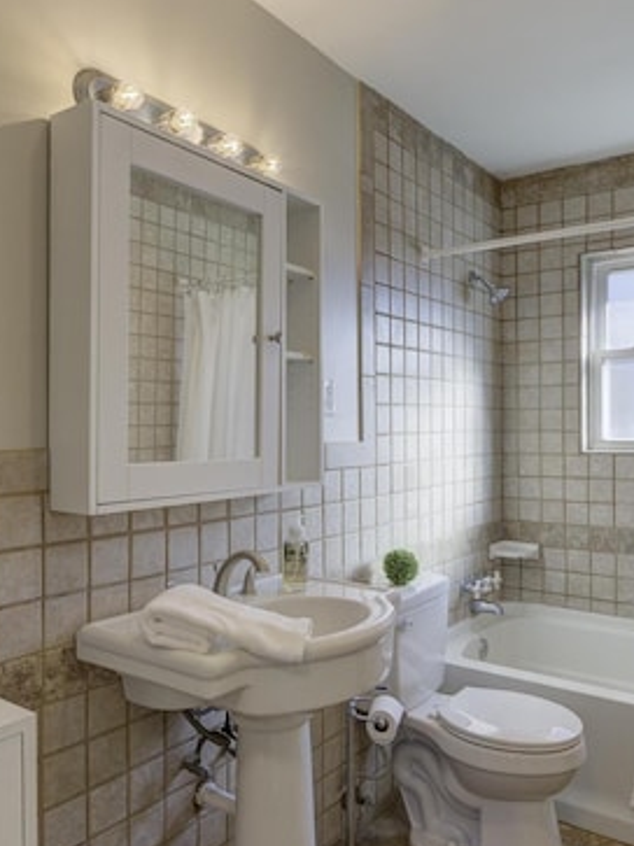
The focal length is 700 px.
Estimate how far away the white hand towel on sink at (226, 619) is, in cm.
128.8
